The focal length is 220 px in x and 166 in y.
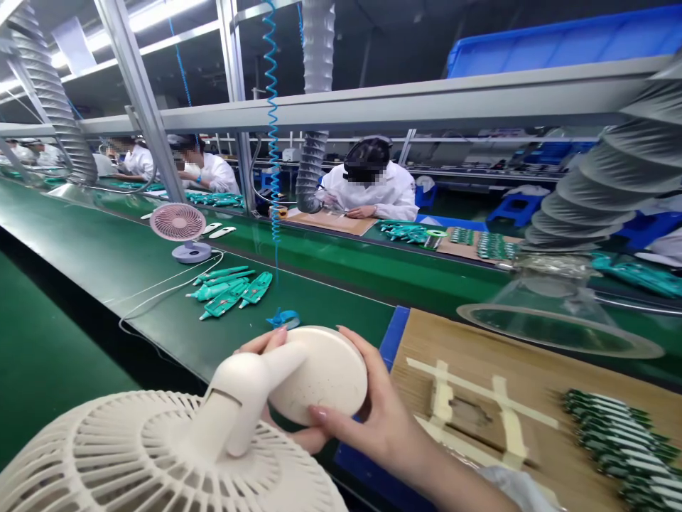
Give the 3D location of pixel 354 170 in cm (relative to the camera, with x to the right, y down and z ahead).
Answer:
(4.8, -50.4, 101.0)

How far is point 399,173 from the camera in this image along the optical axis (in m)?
1.146

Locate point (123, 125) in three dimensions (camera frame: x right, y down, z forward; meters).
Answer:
(-0.805, -0.656, 0.651)

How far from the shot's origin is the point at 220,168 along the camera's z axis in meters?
1.356

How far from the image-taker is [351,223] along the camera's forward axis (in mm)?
1023

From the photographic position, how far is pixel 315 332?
22.6cm

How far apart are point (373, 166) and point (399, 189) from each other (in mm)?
248

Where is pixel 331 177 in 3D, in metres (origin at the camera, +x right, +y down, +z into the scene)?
(-0.063, -0.575, 1.226)

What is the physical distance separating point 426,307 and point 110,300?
77.2cm

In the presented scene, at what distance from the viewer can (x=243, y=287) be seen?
50.7 cm

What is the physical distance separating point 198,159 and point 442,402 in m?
1.837

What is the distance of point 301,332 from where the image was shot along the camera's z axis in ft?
0.753

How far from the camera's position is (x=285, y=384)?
0.213 m

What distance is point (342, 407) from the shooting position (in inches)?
8.18

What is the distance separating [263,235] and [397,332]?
84.2 centimetres

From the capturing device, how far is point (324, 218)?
1.040 m
